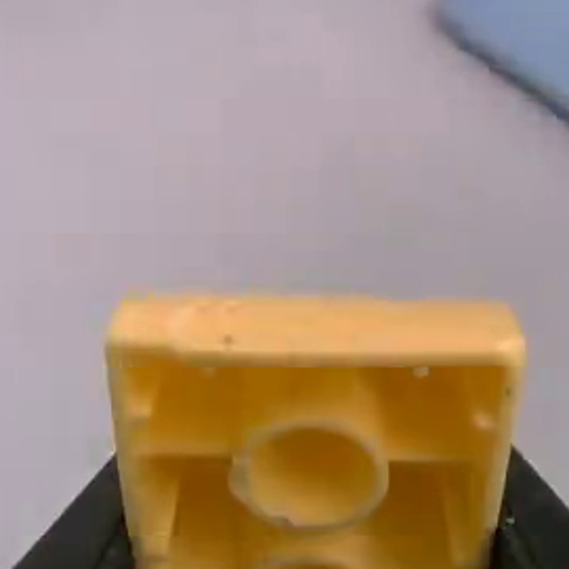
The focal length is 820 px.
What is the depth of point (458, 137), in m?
0.478
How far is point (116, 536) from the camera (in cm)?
6.4
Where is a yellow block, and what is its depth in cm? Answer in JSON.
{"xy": [313, 448], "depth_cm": 6.6}
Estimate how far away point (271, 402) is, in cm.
6.3
